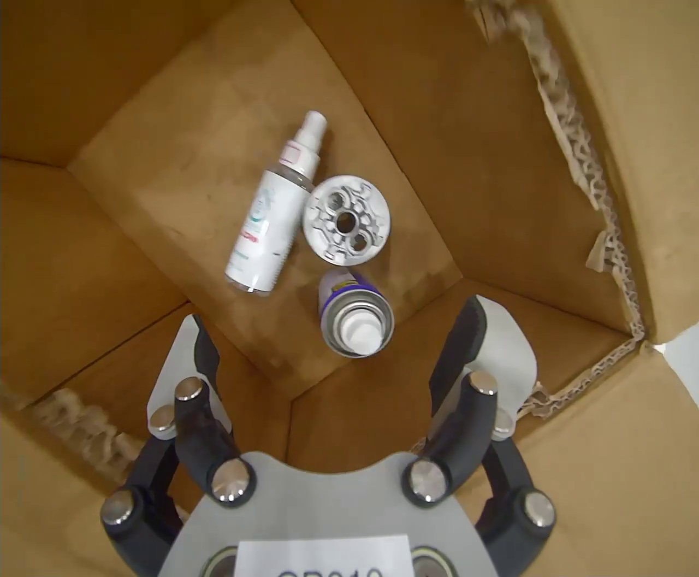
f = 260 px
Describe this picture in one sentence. A robot gripper is held over an open cardboard box with a spray bottle, a round silvery metal part and a can with a white top inside it.
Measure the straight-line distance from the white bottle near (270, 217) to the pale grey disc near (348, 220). about 6.5 centimeters
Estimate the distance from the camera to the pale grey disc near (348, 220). about 19.8 centimeters
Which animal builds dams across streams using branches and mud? The beaver
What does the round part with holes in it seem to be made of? It seems to be made of silvery metal.
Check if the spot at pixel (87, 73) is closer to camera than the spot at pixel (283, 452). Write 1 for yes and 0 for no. 1
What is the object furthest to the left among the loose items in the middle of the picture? A white spray bottle
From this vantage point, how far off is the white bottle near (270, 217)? about 21.3 centimeters
